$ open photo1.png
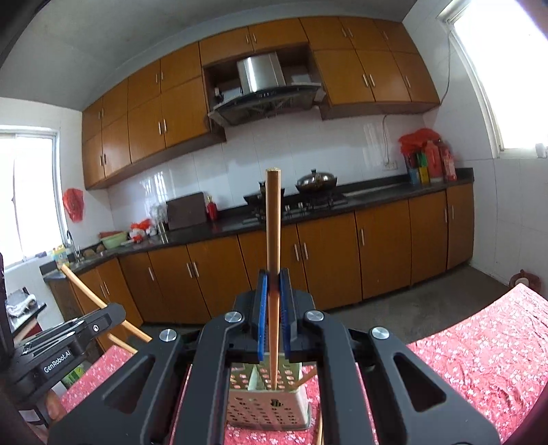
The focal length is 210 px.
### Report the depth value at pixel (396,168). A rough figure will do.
Close to 1.7 m.

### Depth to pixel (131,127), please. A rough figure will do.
The camera is 1.4 m from pixel (131,127).

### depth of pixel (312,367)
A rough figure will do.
Estimated at 0.3 m.

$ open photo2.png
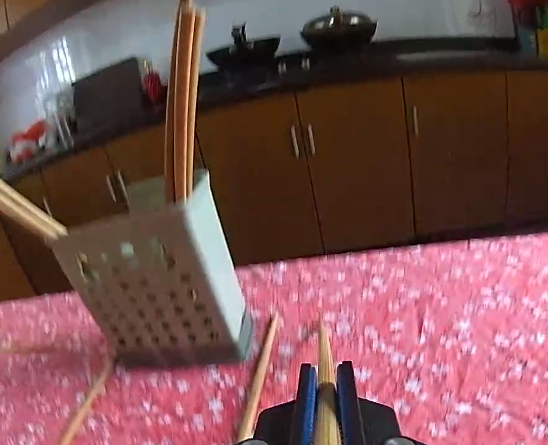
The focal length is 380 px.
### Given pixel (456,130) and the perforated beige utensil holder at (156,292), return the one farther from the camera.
It would be pixel (456,130).

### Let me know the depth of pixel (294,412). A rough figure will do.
Close to 0.1 m.

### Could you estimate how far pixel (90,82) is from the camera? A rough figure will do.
It's 1.8 m away.

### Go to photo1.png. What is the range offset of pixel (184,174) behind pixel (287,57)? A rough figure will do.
Roughly 0.4 m.

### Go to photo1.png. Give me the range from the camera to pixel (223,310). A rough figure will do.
Looks like 1.4 m.

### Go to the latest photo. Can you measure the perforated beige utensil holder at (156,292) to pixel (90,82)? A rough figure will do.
approx 1.9 m

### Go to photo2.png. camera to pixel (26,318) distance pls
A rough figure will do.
Estimated at 0.4 m.

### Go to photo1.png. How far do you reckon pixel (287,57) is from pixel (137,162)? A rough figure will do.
It comes to 1.6 m.

